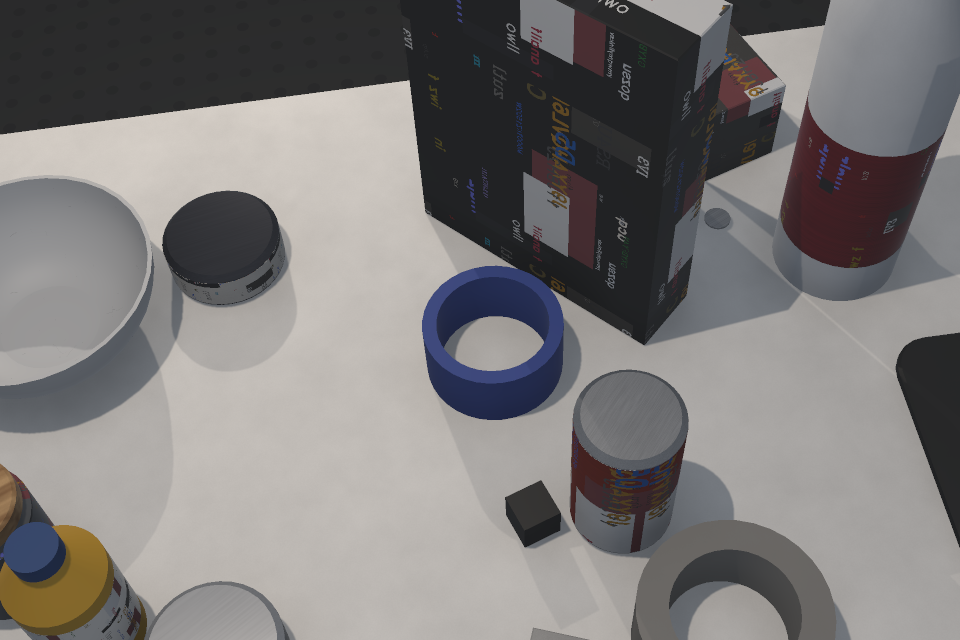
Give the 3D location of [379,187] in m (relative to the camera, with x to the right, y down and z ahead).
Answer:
(-0.078, -0.102, 0.996)

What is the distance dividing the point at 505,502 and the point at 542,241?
189 millimetres

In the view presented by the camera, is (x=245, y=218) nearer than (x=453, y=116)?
No

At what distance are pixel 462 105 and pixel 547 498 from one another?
260mm

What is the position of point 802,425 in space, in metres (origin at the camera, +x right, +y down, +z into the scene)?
(0.216, 0.071, 0.864)

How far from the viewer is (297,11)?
7.176 feet

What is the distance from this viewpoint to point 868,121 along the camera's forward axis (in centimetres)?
77.1

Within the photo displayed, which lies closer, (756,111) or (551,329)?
(551,329)

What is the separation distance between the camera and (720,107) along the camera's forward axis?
3.045 feet

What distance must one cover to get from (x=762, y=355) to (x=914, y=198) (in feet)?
0.481

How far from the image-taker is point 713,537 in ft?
2.526

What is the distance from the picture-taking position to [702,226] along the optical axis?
0.962 metres

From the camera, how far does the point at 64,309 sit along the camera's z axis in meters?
0.938

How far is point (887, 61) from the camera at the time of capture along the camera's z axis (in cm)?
73.0

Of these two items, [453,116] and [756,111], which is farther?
[756,111]

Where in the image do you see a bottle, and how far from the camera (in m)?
[67,586], 0.711 m

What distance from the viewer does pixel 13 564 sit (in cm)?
69.4

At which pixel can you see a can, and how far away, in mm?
(224,247), 925 mm

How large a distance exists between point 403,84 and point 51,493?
0.429 metres
